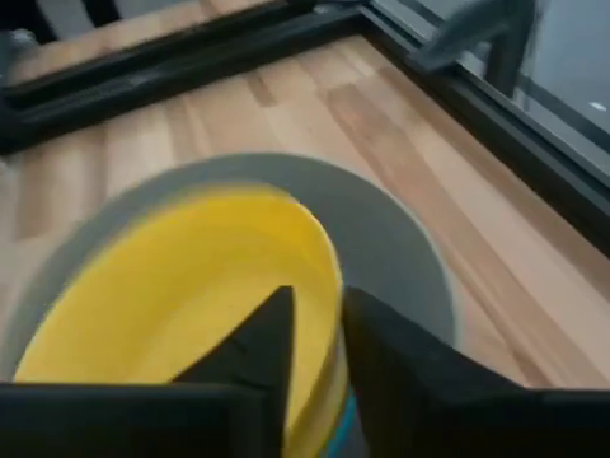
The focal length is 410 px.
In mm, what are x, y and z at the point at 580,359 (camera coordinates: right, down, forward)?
(113, 54, 174)

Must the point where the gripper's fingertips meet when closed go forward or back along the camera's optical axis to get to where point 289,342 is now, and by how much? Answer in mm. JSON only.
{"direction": "back", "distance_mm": 28}

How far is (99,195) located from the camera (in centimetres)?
27.0

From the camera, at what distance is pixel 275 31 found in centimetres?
35.0

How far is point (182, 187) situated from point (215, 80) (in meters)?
0.194

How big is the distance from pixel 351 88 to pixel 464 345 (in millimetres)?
203

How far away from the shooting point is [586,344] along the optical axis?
17.7 centimetres

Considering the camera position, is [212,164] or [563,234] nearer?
[212,164]

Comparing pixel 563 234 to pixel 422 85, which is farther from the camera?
pixel 422 85

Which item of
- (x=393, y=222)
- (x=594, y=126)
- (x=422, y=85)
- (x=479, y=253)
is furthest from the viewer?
(x=594, y=126)

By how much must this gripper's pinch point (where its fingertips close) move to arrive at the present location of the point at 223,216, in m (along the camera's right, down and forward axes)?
(-0.034, -0.023, 0.034)

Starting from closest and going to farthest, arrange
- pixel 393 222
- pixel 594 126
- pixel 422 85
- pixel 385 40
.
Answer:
pixel 393 222, pixel 422 85, pixel 385 40, pixel 594 126

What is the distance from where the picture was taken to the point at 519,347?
17.9 cm

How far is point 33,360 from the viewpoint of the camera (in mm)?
121

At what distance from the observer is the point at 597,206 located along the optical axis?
0.662ft

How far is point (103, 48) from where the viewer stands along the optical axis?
0.404 m

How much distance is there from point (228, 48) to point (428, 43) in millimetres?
164

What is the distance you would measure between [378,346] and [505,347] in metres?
0.129

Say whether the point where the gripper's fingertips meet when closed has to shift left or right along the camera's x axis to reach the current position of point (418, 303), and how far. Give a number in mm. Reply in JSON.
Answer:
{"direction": "right", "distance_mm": 34}

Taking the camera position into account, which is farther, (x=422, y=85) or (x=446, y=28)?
(x=422, y=85)

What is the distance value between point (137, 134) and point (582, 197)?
0.287m

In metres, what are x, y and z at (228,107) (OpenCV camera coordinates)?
(-0.059, -0.093, 0.314)

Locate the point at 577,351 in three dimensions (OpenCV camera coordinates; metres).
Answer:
(0.114, 0.051, 0.176)

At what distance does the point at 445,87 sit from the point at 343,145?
0.078 meters

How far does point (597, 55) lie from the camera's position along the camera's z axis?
1.742 meters

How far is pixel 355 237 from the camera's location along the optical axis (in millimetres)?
172

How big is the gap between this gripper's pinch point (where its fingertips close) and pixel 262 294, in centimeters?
3.3
